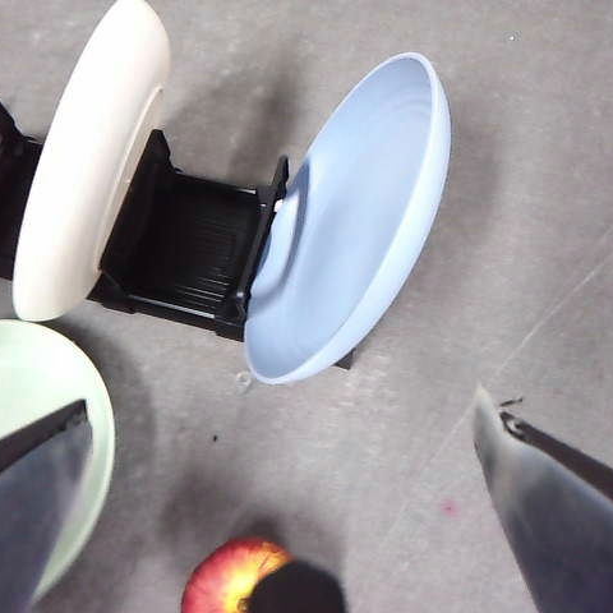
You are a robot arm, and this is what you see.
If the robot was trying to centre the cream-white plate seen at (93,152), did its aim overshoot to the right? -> yes
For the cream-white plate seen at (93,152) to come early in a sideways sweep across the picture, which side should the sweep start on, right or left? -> left
